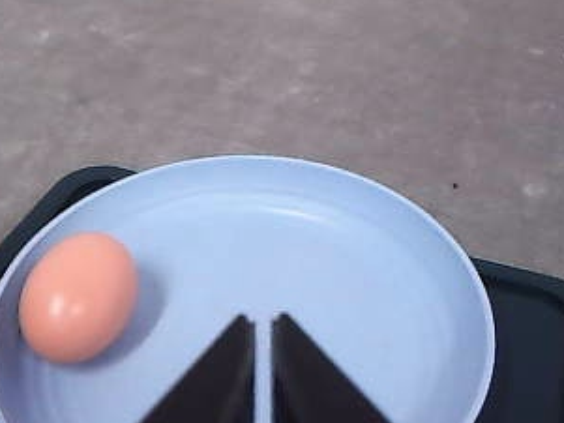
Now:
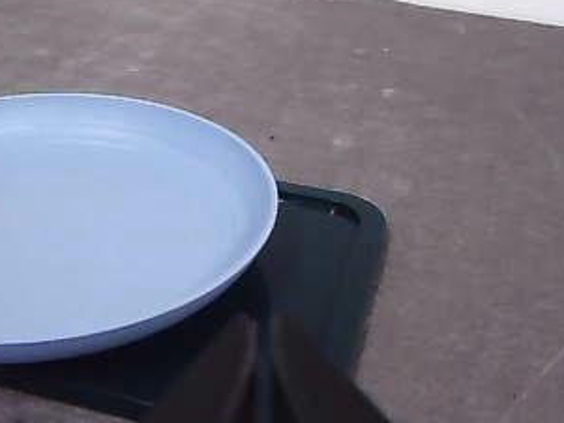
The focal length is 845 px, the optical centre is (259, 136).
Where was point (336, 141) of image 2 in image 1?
[527, 189]
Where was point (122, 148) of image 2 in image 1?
[304, 219]
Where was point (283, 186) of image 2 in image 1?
[484, 268]
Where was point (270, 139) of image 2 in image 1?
[454, 188]
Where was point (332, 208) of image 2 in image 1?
[540, 297]
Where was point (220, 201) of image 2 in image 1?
[419, 298]
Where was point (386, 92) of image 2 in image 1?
out of view
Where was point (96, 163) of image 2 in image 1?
[278, 240]
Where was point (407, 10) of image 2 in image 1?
out of view
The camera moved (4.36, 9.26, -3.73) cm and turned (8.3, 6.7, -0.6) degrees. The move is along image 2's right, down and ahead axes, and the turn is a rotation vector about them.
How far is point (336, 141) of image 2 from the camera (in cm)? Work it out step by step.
Match in image 1: (527, 189)
Lens distortion: small
With the camera's turn undone = (527, 189) rotated by (-8.3, -6.7, 0.6) degrees = (424, 313)
Parallax in y = 313 - 141 = 172 px
Pixels from centre = 313 - 136 = 177 px
Depth = (focal length * move down - pixels from centre * move ahead) / parallax = (845 * 9.26 - 177 * (-3.73)) / 172 = (7824.7 - (-660.21)) / 172 = 8484.91 / 172 = 49.3 cm
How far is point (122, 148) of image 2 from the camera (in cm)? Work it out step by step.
Match in image 1: (304, 219)
Lens distortion: small
With the camera's turn undone = (304, 219) rotated by (-8.3, -6.7, 0.6) degrees = (203, 345)
Parallax in y = 345 - 148 = 197 px
Pixels from centre = 345 - 136 = 209 px
Depth = (focal length * move down - pixels from centre * move ahead) / parallax = (845 * 9.26 - 209 * (-3.73)) / 197 = (7824.7 - (-779.57)) / 197 = 8604.27 / 197 = 43.7 cm
